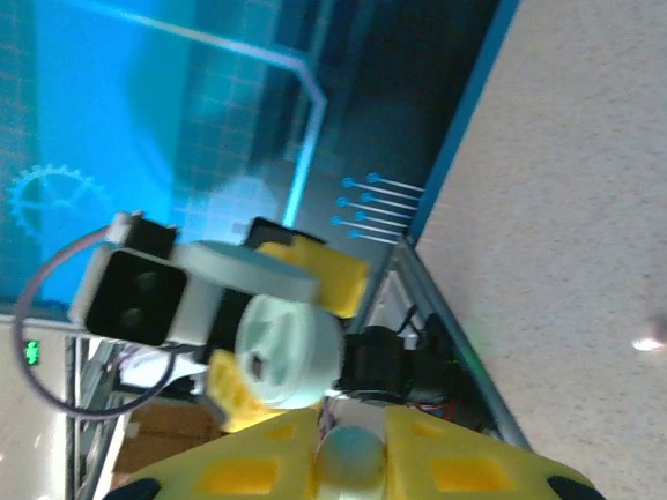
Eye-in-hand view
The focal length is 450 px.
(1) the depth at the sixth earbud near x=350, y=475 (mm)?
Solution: It's about 81 mm away.
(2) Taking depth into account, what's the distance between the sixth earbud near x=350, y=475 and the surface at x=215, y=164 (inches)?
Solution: Around 27.5 in.
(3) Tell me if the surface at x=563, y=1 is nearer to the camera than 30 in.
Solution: yes
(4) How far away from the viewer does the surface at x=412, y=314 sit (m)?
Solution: 0.612 m, roughly.
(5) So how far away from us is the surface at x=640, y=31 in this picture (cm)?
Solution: Around 39.1 cm.
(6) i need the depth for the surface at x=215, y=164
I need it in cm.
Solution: Maybe 72.8 cm.
